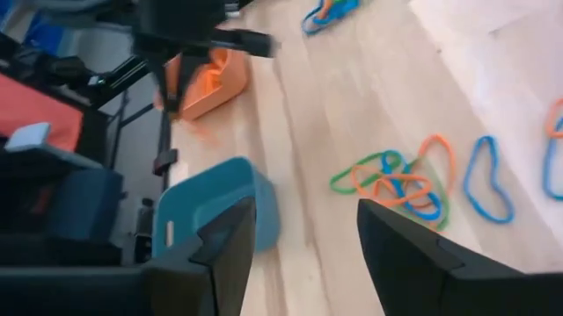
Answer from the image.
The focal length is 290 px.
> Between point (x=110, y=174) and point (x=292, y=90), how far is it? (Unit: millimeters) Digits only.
1070
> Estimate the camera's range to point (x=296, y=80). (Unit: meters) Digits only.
0.404
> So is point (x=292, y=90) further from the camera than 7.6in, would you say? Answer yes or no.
Yes.
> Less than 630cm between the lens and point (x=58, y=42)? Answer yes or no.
Yes.
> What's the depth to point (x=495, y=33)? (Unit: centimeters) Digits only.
28.6
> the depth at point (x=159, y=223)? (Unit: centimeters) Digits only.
35.8
